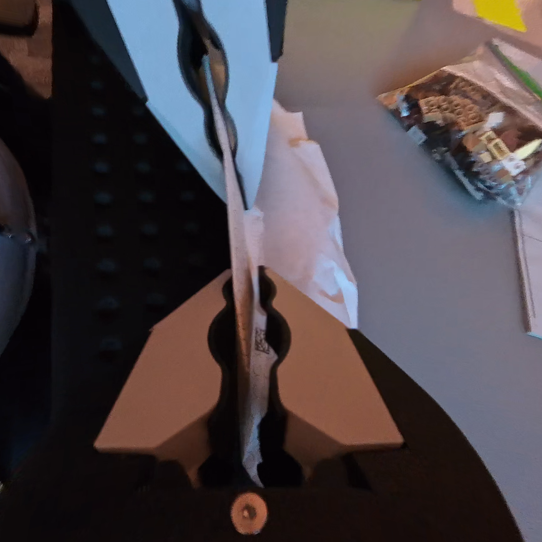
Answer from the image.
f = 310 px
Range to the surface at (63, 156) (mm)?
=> 181 mm.
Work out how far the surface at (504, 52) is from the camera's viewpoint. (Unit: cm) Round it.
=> 42 cm.
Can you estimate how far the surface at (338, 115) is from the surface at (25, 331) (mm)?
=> 329 mm.
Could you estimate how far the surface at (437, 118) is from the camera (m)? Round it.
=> 0.29 m.
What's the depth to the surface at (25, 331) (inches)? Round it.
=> 10 in.
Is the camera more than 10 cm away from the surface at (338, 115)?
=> Yes.
